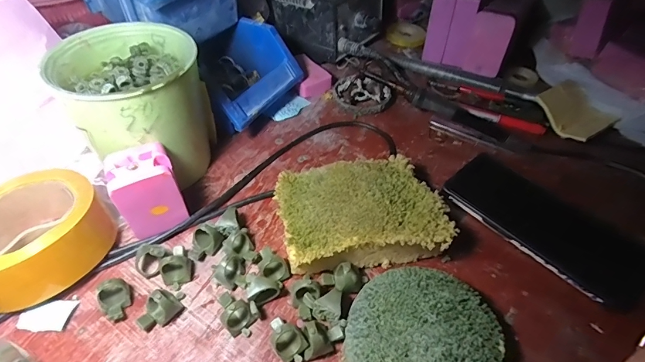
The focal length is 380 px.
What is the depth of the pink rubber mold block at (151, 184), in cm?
31.3
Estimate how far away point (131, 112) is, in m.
0.304
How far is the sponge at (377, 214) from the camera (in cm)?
32.3
